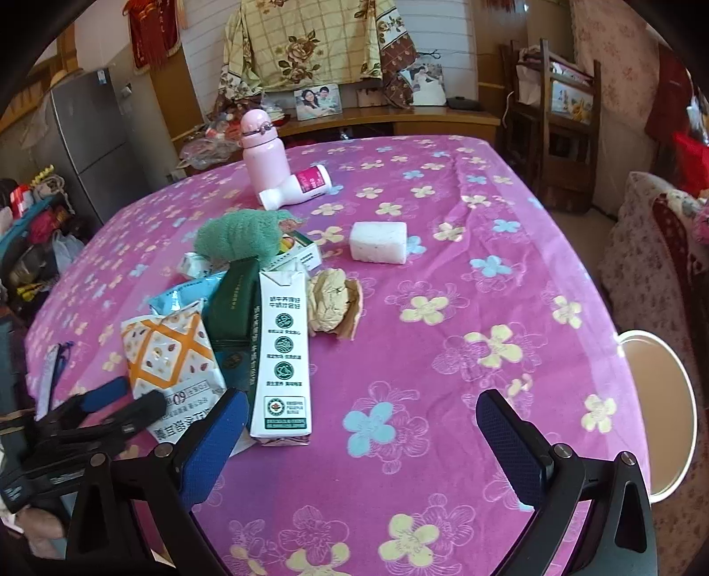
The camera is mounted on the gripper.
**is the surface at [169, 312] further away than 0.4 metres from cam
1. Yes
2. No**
2

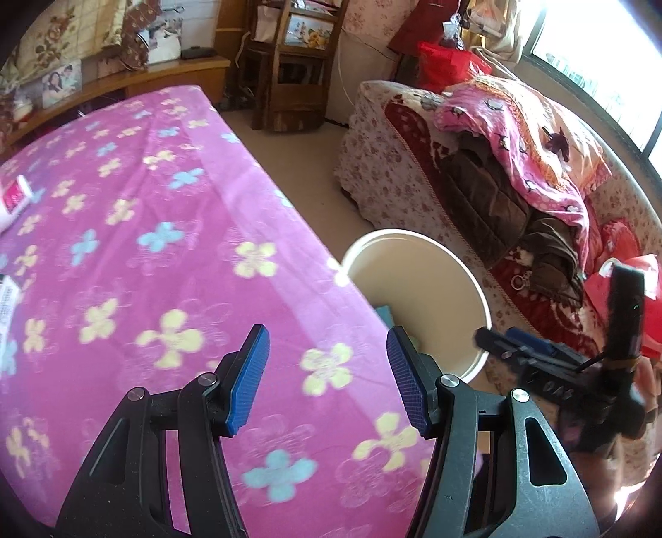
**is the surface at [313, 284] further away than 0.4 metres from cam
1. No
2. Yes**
1

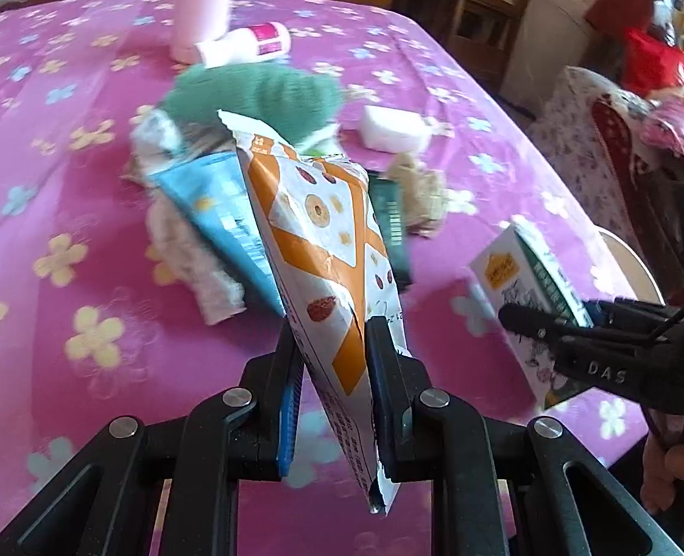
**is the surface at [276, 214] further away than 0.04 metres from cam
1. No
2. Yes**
2

